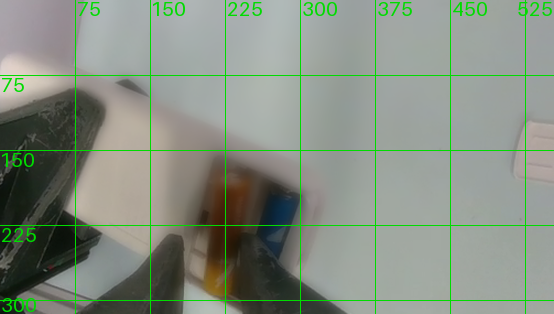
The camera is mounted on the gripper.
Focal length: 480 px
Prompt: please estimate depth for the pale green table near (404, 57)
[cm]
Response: 48.3cm

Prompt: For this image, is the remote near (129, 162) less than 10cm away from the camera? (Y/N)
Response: N

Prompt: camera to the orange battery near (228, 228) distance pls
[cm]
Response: 14.1cm

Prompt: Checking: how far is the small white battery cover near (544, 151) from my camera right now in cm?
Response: 42.1cm

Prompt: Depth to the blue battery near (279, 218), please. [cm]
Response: 14.1cm

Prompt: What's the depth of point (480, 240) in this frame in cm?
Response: 42.8cm

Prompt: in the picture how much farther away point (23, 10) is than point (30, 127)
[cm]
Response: 51.5cm

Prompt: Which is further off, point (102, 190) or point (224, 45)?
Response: point (224, 45)

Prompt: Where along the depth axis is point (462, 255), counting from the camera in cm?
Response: 43.3cm

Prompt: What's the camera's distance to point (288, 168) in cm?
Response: 14.1cm

